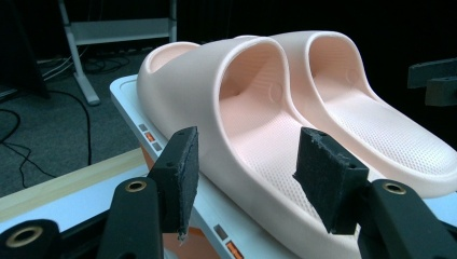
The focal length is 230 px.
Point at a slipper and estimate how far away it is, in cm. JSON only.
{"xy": [336, 101], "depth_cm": 22.7}
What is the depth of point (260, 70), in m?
0.206
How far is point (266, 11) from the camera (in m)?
1.427
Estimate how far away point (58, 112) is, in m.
1.414
